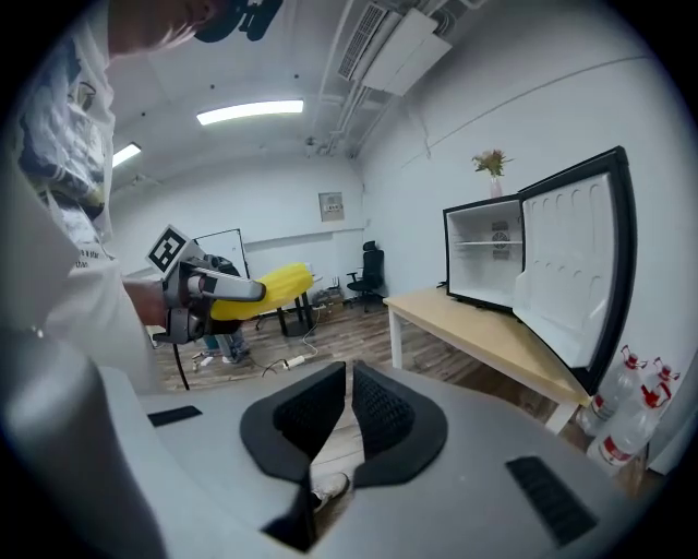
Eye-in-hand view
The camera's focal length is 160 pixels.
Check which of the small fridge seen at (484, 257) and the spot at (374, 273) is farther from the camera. The spot at (374, 273).
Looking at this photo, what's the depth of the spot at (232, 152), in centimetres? 200.8 centimetres.
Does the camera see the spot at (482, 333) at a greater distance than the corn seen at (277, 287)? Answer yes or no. Yes.
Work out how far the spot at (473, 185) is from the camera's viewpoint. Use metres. 1.109 metres.
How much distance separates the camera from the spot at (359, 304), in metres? 3.026 metres.
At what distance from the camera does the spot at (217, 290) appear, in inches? 6.7 inches.
